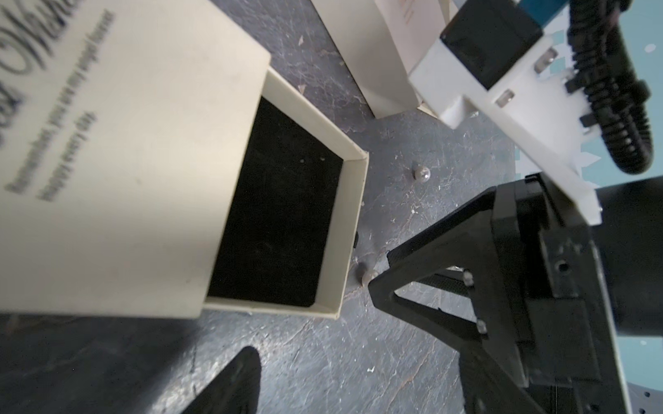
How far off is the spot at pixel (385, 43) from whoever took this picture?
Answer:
about 153 millimetres
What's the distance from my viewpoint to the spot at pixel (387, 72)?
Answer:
about 165 millimetres
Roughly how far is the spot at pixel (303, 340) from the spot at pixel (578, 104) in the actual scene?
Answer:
about 158 millimetres
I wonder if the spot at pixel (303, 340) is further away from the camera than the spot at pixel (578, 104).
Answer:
yes
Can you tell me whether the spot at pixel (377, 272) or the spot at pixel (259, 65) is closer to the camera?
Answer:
the spot at pixel (259, 65)
